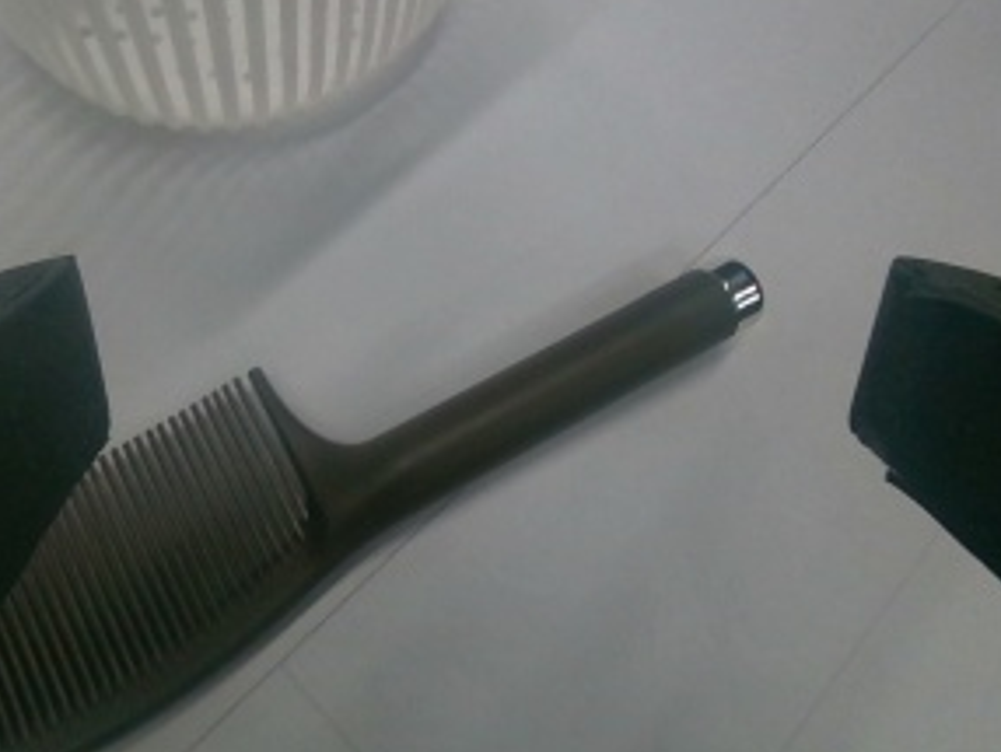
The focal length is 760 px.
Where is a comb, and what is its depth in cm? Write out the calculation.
Position in the image: (215, 519)
Edges: (203, 395), (323, 580)
Apparent size = sqrt((323 - 203)**2 + (580 - 395)**2) = 221 px
Actual size ~ 4.8 cm
Depth = focal length * actual size / apparent size = 760 * 4.8 / 221 = 16.5 cm
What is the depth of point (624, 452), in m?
0.18
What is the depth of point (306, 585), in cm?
15.7
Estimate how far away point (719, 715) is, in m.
0.17
